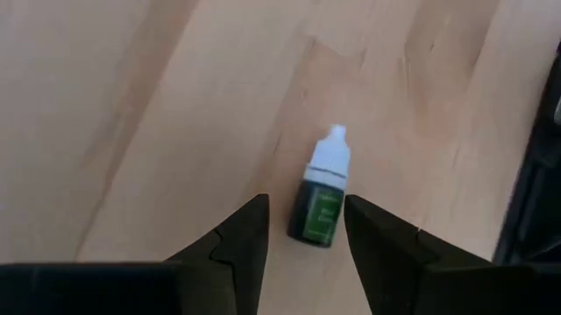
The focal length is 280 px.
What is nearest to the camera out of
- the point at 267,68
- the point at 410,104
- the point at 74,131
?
the point at 74,131

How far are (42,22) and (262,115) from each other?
8.2cm

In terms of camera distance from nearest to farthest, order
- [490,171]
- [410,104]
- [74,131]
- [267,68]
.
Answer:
[74,131] < [267,68] < [410,104] < [490,171]

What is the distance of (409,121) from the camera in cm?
14.9

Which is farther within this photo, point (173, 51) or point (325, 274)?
point (325, 274)

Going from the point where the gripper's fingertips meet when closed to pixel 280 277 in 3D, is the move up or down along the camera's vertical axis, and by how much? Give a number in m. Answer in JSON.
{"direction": "down", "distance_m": 0.034}

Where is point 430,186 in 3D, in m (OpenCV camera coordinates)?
(0.082, 0.015, 0.156)

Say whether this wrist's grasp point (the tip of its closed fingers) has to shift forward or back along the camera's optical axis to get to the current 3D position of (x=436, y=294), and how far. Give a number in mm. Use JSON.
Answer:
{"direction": "back", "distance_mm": 56}

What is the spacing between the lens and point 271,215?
12.5cm

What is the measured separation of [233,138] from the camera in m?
0.118

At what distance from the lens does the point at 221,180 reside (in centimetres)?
11.7

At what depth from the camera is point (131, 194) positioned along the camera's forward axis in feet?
0.349

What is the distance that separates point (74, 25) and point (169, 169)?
0.059m

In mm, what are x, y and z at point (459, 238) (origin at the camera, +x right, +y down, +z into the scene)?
(104, 46, 165)

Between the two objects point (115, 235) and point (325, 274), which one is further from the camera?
point (325, 274)

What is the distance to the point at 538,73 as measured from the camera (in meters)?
0.182

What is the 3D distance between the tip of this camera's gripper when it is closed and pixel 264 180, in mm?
25

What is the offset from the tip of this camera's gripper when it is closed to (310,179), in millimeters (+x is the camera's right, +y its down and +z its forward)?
(1, -11, 6)

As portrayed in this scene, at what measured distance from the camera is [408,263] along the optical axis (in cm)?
6.2

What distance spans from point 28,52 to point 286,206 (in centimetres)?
10.9

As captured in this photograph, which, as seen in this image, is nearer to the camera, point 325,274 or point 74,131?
point 74,131

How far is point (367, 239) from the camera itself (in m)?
0.084

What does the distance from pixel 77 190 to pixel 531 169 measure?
0.778ft

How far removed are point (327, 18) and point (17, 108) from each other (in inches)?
4.91

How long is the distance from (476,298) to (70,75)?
12.8 centimetres

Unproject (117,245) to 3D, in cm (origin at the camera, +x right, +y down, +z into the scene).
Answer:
(-6.2, 3.2, 10.6)

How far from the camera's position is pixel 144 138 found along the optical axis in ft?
0.351
